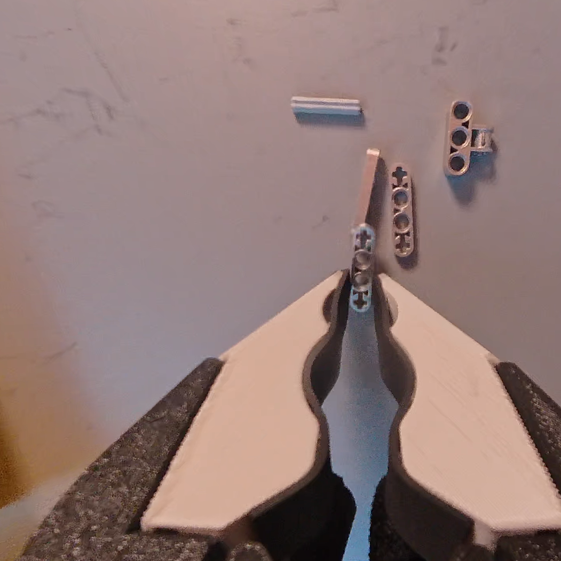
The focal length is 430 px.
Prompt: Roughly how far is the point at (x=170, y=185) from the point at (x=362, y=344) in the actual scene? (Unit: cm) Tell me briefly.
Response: Around 9.1 centimeters, point to point.

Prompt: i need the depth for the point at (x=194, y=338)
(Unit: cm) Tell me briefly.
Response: 17.6 centimeters or so.

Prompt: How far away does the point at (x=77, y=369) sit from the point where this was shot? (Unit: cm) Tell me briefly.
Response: Approximately 19.0 centimeters.

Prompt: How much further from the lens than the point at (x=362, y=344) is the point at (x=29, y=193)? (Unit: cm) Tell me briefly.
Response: 2.9 centimeters more distance.

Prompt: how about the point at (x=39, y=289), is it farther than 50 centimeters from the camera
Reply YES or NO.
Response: NO.

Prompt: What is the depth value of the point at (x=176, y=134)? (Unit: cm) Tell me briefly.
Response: Approximately 17.0 centimeters.

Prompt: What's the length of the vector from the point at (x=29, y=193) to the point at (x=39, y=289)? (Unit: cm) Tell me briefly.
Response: Roughly 3.6 centimeters.

